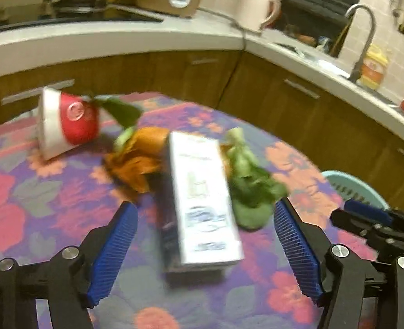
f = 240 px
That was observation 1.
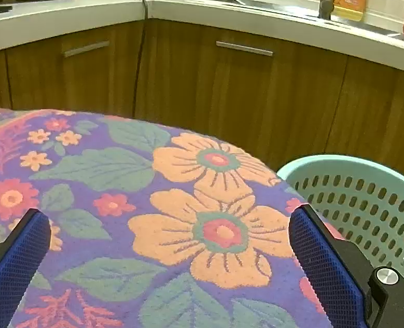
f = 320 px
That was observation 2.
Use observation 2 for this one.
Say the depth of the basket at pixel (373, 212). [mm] approx. 463 mm
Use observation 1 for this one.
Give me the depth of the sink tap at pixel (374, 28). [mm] approx. 788 mm
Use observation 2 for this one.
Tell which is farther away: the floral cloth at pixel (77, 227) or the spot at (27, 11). the spot at (27, 11)
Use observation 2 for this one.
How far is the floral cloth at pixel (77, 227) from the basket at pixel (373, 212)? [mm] approx. 444 mm
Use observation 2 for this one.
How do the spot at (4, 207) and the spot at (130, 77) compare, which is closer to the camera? the spot at (4, 207)
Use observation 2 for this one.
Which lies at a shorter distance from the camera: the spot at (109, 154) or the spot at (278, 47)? the spot at (109, 154)
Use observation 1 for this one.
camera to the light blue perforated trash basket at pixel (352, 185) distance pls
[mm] approx. 526 mm
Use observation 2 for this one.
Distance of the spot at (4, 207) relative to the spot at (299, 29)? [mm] approx. 668 mm
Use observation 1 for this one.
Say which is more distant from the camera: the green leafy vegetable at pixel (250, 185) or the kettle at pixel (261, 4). the kettle
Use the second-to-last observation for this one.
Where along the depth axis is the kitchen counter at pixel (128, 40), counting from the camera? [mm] approx. 418 mm
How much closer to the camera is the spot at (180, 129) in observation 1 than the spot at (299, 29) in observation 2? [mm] 273 mm
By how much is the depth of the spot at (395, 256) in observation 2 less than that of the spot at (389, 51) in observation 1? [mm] 472 mm
